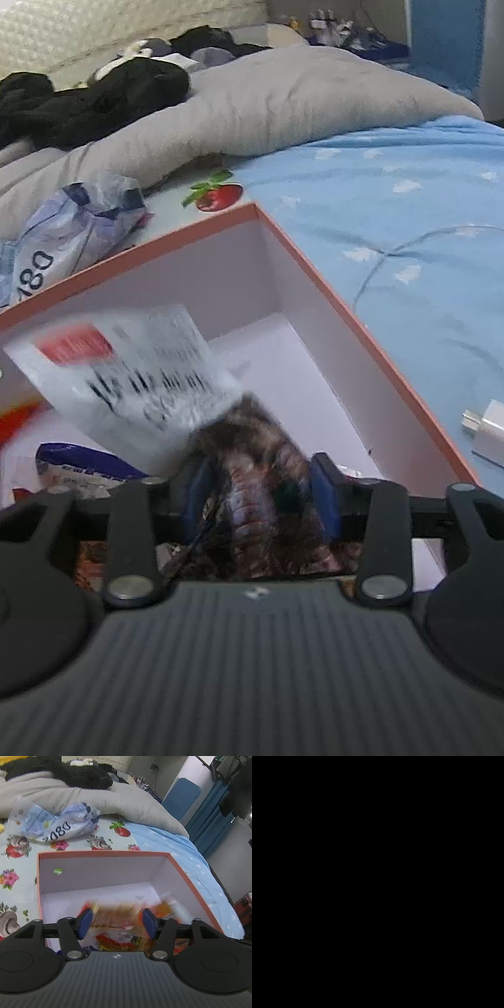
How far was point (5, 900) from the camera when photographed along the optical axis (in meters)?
0.222

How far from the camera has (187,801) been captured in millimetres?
1293

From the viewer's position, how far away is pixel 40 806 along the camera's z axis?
37.3 centimetres

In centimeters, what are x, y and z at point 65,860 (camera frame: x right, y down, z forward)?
(-10.5, -3.7, 23.6)

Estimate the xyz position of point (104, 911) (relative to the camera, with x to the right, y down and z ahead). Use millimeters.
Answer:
(-22, 31, 152)

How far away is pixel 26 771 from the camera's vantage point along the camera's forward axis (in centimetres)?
41.1

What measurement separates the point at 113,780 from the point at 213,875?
1926 mm

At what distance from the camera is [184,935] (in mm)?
94

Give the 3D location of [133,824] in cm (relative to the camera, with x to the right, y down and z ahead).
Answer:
(3.6, -26.5, 62.8)

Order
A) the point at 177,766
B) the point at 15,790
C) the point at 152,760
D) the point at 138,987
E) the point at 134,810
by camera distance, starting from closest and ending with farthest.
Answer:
the point at 138,987 → the point at 15,790 → the point at 134,810 → the point at 177,766 → the point at 152,760

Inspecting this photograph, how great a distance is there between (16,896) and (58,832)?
0.205 meters

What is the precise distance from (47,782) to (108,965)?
26.25 inches

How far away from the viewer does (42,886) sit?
25.7 cm

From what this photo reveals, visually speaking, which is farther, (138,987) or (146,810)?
(146,810)

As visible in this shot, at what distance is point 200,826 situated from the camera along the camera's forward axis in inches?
75.93

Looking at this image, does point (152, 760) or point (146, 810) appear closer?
point (146, 810)

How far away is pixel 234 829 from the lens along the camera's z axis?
5.030 feet

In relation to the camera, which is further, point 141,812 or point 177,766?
point 177,766

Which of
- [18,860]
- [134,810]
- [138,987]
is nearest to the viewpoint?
[138,987]

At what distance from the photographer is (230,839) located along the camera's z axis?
5.367 feet

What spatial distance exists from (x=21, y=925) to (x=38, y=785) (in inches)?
19.94

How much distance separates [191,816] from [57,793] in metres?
2.163

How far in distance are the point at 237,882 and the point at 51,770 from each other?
2.369 meters
